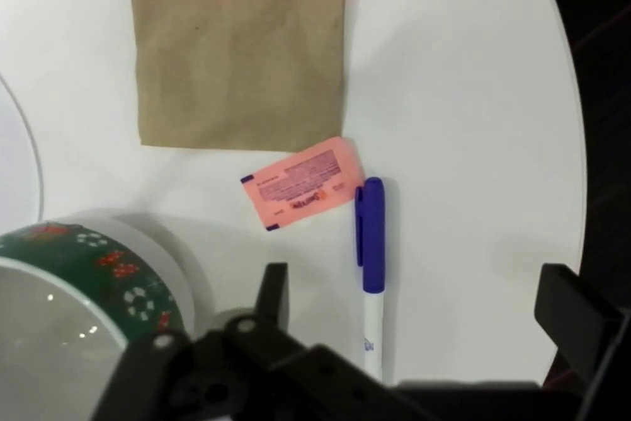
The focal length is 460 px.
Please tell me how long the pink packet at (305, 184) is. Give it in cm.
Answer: 6.2 centimeters.
